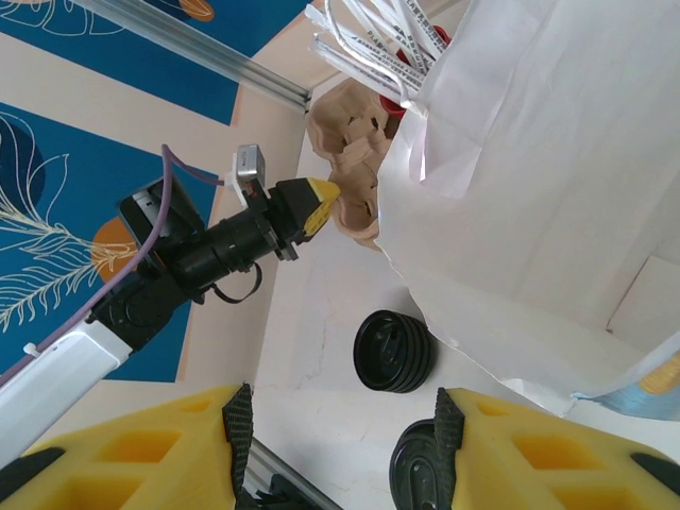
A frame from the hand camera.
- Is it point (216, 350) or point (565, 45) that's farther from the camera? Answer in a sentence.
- It would be point (216, 350).
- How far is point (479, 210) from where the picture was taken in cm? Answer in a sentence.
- It's roughly 22.9 cm from the lens.
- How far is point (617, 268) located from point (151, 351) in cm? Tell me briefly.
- approx 73.1 cm
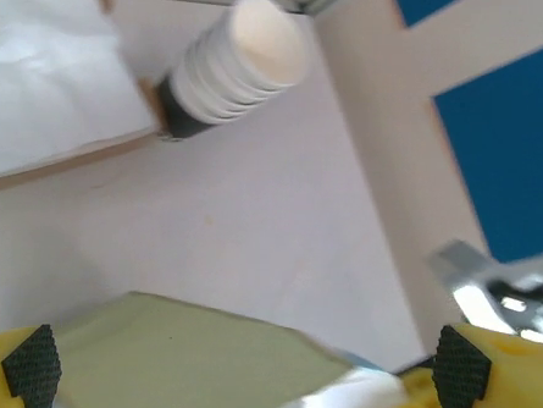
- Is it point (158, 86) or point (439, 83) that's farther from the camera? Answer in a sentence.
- It would be point (439, 83).
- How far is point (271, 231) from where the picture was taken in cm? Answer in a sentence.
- It's roughly 62.0 cm from the lens.
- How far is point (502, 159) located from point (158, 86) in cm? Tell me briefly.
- approx 48.6 cm
